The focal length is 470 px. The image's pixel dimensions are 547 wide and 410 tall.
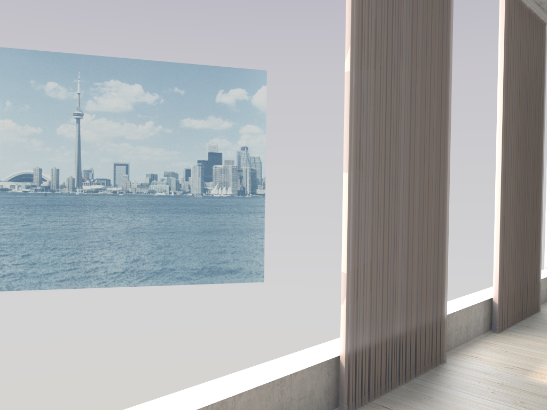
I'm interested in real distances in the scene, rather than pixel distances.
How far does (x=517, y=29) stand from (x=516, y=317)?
7.94 ft

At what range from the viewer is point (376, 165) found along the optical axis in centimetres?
245

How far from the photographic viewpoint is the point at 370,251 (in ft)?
8.03

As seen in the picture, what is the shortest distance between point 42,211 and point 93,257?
4.16m

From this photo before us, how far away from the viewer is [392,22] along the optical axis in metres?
2.53

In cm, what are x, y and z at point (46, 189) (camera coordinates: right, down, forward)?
(-1399, -94, 2922)

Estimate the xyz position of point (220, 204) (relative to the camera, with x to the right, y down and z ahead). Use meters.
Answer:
(-3.57, -0.05, 32.11)

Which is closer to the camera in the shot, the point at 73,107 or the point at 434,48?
the point at 434,48

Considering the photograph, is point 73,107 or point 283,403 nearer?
point 283,403

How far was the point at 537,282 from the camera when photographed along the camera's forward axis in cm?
443

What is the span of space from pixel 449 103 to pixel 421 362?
1.63 meters

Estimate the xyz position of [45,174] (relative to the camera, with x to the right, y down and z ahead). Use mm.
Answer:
(-14035, -1892, 29183)

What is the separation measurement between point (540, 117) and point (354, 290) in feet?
10.4

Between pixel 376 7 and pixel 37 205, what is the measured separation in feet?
100

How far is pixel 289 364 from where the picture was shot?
224cm

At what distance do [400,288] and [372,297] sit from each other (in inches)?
12.1

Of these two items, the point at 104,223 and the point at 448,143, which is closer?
the point at 448,143

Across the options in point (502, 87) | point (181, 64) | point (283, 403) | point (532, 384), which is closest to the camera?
point (283, 403)

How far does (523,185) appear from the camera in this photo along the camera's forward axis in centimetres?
410

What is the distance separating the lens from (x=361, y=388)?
7.91 ft

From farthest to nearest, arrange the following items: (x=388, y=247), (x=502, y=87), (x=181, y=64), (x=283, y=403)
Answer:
(x=181, y=64) > (x=502, y=87) > (x=388, y=247) > (x=283, y=403)

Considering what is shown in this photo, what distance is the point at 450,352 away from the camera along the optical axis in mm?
3263

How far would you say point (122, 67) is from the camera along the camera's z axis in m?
30.2
